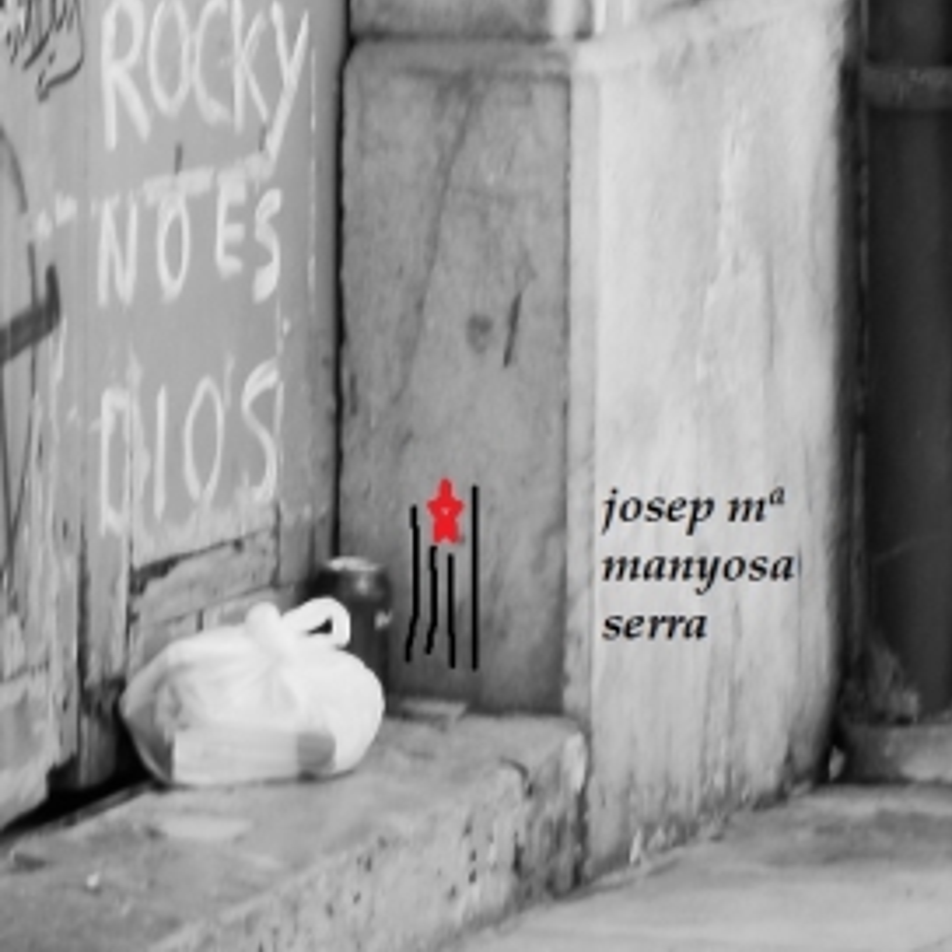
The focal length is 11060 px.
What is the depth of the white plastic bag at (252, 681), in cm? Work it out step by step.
Edge pixels: (121, 694), (384, 694)
Real size ≈ 26.1 cm
Size in pixels = 384 - 121 = 263 px
Depth = focal length * real size / size in pixels = 11060 * 26.1 / 263 = 1097.6 cm
